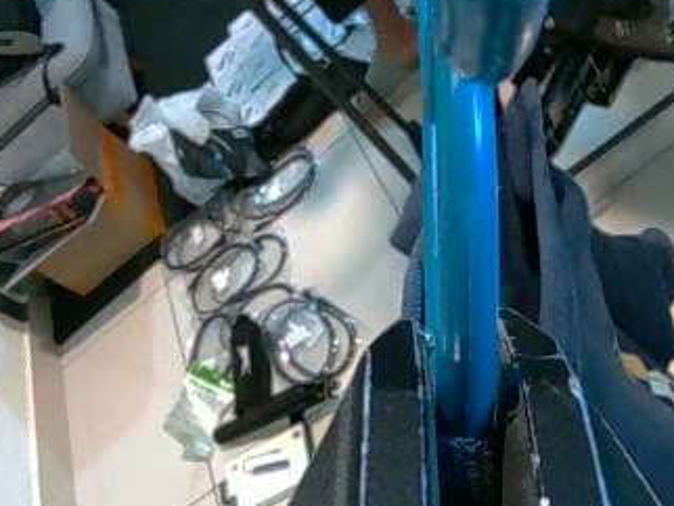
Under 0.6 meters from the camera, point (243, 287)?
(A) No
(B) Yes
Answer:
(A) No
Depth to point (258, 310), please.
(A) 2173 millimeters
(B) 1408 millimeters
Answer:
(B) 1408 millimeters
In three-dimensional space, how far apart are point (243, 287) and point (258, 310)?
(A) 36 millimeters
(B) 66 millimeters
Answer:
(B) 66 millimeters
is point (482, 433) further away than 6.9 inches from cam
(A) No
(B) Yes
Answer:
(A) No
